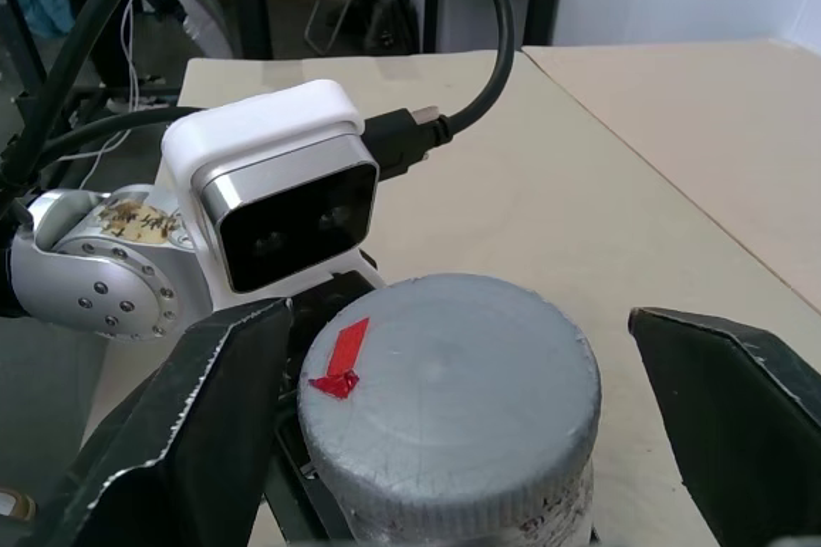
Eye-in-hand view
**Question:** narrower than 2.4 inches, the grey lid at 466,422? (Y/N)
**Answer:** Y.

